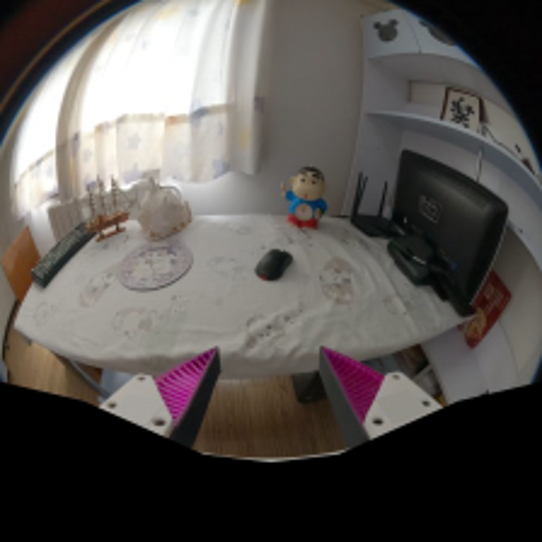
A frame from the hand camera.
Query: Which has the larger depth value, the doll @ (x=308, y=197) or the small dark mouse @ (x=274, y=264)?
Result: doll
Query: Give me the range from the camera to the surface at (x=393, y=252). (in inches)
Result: 25.2
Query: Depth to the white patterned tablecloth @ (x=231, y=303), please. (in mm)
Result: 442
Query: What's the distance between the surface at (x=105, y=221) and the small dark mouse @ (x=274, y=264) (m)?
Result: 0.612
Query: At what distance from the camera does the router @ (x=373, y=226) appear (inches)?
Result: 31.0
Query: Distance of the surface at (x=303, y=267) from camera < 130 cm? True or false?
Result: true
